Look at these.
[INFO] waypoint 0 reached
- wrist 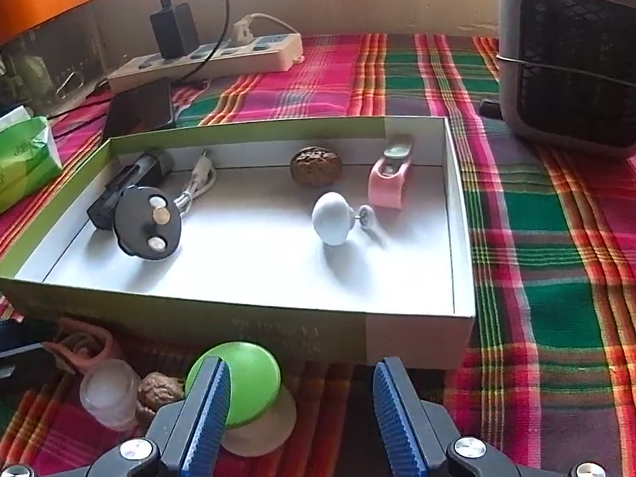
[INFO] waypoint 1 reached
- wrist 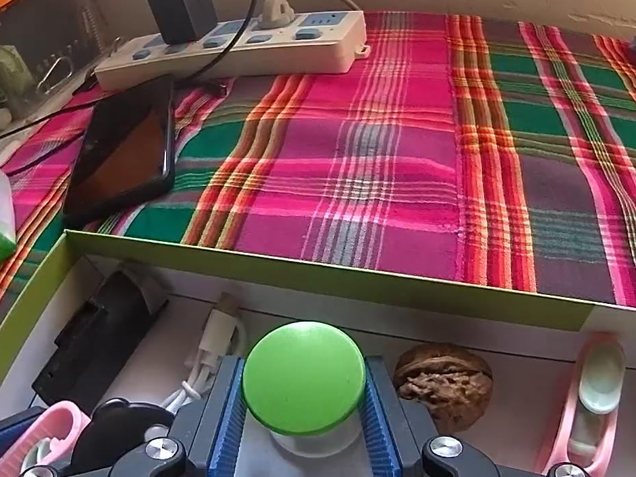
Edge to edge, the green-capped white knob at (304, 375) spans 3.2 centimeters.
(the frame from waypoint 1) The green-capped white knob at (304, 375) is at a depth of 10.8 centimeters.
